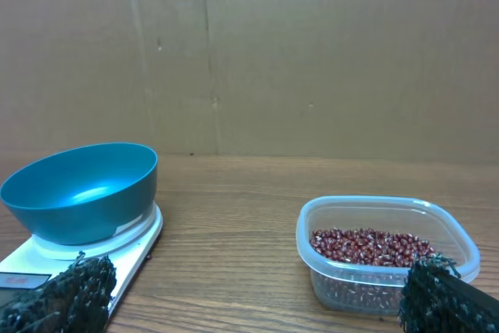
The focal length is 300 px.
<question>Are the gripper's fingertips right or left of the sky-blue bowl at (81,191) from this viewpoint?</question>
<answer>Right</answer>
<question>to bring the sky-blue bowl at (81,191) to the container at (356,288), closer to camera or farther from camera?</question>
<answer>Closer</answer>
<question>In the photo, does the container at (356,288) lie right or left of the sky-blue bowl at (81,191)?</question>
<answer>Right</answer>
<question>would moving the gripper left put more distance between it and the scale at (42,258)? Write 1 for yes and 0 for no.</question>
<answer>0</answer>
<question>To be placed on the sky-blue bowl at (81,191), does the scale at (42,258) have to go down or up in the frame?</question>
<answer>Up</answer>
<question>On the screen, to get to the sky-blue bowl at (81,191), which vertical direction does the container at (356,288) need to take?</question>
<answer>Up</answer>
